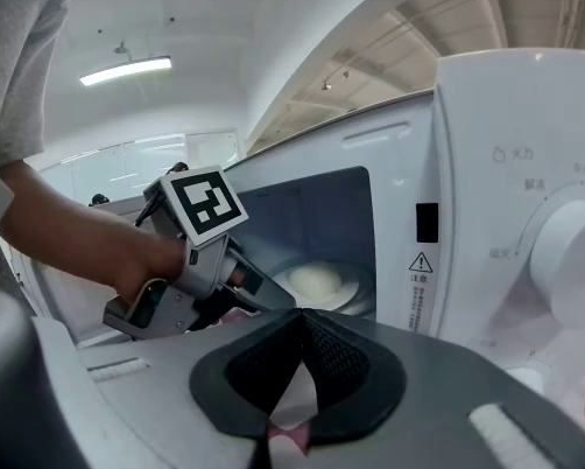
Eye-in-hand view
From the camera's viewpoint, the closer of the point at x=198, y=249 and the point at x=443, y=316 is the point at x=443, y=316.
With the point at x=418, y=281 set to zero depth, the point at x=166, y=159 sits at 243.9 cm.
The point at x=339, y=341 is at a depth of 7.6 cm.
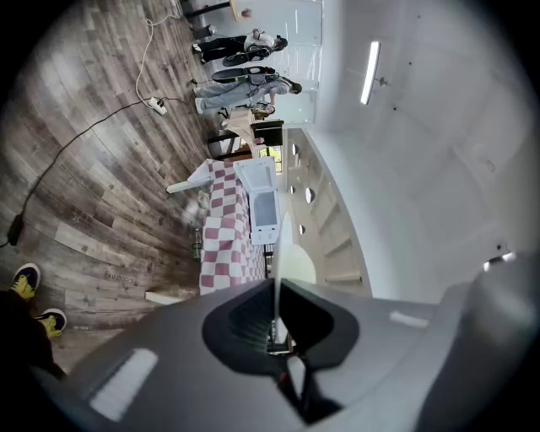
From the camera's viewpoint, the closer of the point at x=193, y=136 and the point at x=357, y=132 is the point at x=193, y=136.
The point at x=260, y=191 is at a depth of 105.2 cm.
